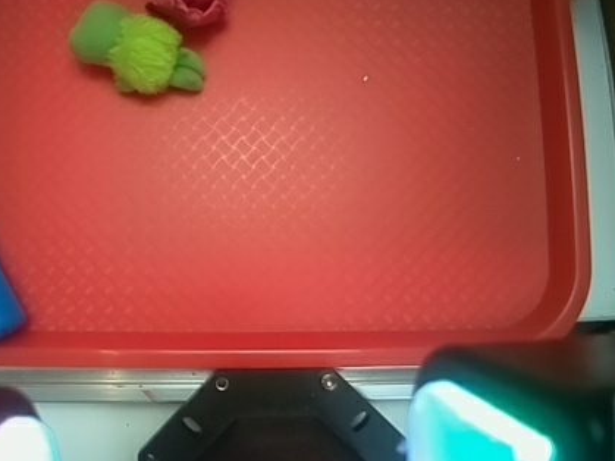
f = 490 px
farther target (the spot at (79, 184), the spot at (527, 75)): The spot at (527, 75).
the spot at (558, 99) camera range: 12 inches.
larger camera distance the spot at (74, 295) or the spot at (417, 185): The spot at (417, 185).
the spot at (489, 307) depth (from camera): 12 inches.
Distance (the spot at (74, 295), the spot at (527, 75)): 12 inches.
